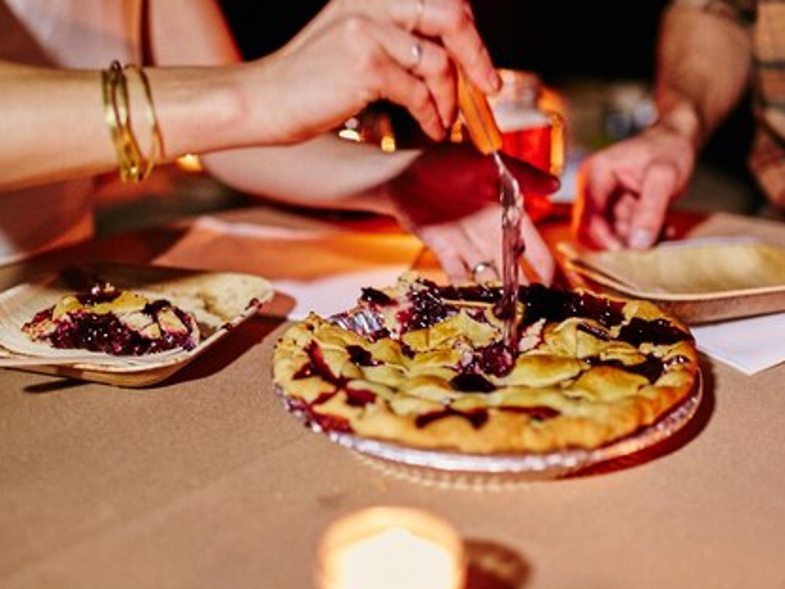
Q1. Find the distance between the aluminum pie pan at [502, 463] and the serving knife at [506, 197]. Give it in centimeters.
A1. 21.7 centimeters

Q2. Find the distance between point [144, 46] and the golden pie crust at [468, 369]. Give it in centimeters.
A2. 49.3 centimeters

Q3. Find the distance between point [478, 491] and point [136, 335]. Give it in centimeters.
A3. 23.4 centimeters

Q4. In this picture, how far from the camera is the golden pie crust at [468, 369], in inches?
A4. 32.9 inches

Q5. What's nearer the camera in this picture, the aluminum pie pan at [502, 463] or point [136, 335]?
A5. The aluminum pie pan at [502, 463]

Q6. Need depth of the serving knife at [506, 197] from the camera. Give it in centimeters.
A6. 88.8 centimeters

